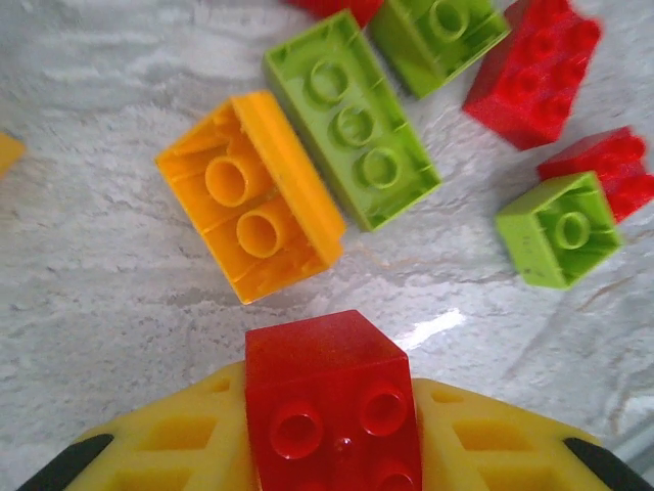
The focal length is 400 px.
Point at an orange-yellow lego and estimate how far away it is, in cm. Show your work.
Location: (246, 183)
Opposite edges: (207, 118), (305, 277)
Apparent size = sqrt((305 - 207)^2 + (277 - 118)^2) = 187 px
Actual size: about 4.6 cm
Depth = focal length * actual size / apparent size = 400 * 4.6 / 187 = 9.8 cm
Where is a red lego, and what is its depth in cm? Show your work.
Location: (332, 427)
Opposite edges: (248, 411), (412, 398)
Apparent size = sqrt((412 - 248)^2 + (411 - 398)^2) = 165 px
Actual size: about 2.8 cm
Depth = focal length * actual size / apparent size = 400 * 2.8 / 165 = 6.8 cm
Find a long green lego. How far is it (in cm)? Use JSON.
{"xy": [430, 40], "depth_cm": 12.9}
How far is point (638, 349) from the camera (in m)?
0.182
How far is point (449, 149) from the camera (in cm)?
15.2
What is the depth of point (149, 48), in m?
0.121
